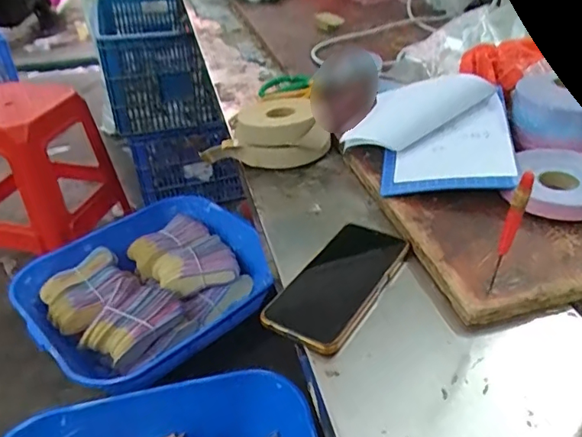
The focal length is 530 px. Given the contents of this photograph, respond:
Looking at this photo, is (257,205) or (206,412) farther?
(206,412)

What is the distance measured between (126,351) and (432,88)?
0.938 m

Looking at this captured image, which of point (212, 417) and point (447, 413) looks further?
point (212, 417)

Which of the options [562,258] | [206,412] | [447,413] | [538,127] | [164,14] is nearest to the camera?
[447,413]

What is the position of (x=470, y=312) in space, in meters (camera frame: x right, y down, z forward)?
(0.151, 0.079, 0.443)

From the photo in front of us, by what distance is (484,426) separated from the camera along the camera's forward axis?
0.371 m

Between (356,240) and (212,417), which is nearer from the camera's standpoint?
(356,240)

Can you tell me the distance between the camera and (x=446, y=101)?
0.653m

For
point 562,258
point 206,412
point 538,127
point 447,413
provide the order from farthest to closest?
point 206,412
point 538,127
point 562,258
point 447,413

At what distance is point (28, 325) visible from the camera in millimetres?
1221

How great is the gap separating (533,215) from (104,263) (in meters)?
1.197

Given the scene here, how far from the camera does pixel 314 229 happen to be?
22.89 inches

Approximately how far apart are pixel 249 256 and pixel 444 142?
912mm

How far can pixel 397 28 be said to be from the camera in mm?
1076

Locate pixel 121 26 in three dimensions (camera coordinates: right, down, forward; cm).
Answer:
(-63.3, -71.5, 195.7)

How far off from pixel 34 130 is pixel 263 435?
97.1 centimetres

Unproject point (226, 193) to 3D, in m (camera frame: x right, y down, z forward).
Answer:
(-0.231, -0.089, 1.881)

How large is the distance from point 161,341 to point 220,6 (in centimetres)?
87.6

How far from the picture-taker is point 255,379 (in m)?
1.071

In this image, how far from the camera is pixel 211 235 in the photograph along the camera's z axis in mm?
1513

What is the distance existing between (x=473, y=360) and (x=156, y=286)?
1.087 meters

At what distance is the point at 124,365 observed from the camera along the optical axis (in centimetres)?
124.7

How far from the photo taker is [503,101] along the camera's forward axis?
65.9 centimetres
